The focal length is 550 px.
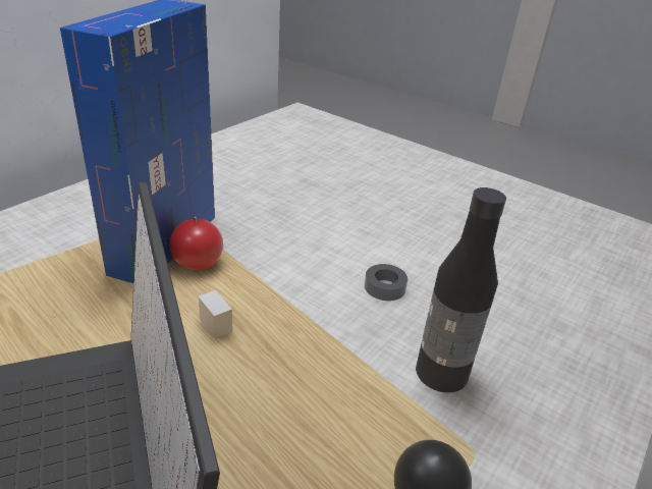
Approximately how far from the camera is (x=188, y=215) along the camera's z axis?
0.787 metres

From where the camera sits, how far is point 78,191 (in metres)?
0.912

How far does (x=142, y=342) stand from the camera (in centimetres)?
51.9

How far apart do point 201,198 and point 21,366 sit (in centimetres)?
33.1

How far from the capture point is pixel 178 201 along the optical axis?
750mm

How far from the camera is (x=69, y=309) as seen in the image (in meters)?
0.675

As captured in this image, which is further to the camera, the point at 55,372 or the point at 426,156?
the point at 426,156

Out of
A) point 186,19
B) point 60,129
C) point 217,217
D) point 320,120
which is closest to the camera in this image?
point 186,19

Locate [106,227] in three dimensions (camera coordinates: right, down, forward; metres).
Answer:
(-0.271, -0.021, 0.685)

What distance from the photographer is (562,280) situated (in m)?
0.801

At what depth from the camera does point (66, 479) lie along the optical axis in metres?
0.480

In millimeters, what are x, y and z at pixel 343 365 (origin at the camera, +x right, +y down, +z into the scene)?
(20, 137, 631)

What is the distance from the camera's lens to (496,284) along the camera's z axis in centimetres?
54.4

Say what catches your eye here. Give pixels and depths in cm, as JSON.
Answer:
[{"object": "block", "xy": [215, 314], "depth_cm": 63.3}, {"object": "bottle", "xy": [462, 297], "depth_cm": 53.7}, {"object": "box", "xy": [143, 120], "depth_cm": 62.9}]

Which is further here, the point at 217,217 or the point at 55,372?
the point at 217,217

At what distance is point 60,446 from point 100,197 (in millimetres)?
288

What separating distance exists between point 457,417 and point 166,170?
17.87 inches

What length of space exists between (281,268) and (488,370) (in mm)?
305
